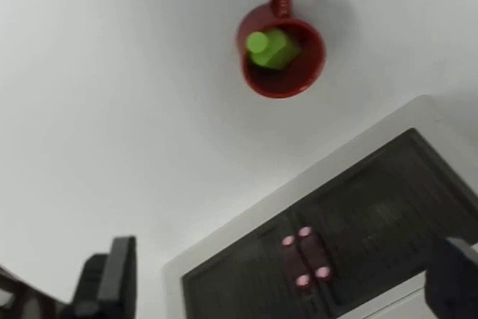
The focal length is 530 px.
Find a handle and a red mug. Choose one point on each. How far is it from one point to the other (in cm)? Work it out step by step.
Handle: at (279, 3), depth ≈ 58.8 cm
Red mug: at (276, 83), depth ≈ 60.7 cm
Gap across the image ≈ 8.4 cm
Depth gap = 60.7 − 58.8 = 1.9 cm
Distance = √(gap across the image² + depth gap²) = √(8.4² + 1.9²) = 8.6 cm
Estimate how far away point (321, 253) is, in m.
0.643
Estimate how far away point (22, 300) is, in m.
1.477
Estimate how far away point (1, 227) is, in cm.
81.2
